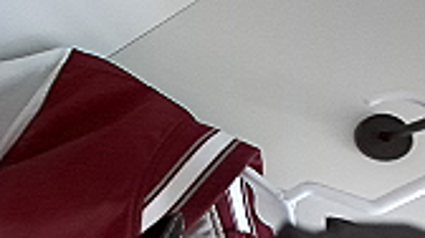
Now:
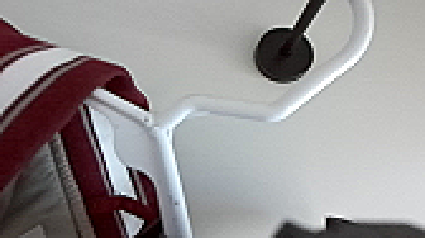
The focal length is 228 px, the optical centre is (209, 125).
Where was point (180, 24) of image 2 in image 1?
[288, 99]
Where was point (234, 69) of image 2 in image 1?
[332, 141]
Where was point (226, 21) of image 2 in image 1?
[328, 98]
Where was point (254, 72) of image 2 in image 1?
[351, 145]
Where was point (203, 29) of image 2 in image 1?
[307, 104]
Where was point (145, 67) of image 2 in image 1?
[258, 133]
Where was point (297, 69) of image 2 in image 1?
[393, 147]
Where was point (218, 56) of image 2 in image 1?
[319, 129]
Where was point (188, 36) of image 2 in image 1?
[294, 110]
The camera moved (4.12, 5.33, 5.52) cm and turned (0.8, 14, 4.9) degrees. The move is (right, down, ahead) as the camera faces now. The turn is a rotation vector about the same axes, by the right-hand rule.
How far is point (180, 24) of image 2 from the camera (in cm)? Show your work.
Same point in image 1: (288, 99)
Lens distortion: small
Corrected for the turn = (288, 99) rotated by (-0.8, -14, -4.9) degrees = (227, 99)
Shift in y = 99 - 24 = 75 px
Pixels from centre = 99 - 125 = -26 px
Depth = (focal length · move down - pixels from centre · move ahead) / shift = (228 · 5.33 - (-26) · 5.52) / 75 = (1215.24 - (-143.52)) / 75 = 1358.76 / 75 = 18.1 cm
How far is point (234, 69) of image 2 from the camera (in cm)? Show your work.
Same point in image 1: (332, 141)
Lens distortion: small
Corrected for the turn = (332, 141) rotated by (-0.8, -14, -4.9) degrees = (268, 135)
Shift in y = 135 - 69 = 66 px
Pixels from centre = 135 - 125 = 10 px
Depth = (focal length · move down - pixels from centre · move ahead) / shift = (228 · 5.33 - 10 · 5.52) / 66 = (1215.24 - 55.2) / 66 = 1160.04 / 66 = 17.6 cm
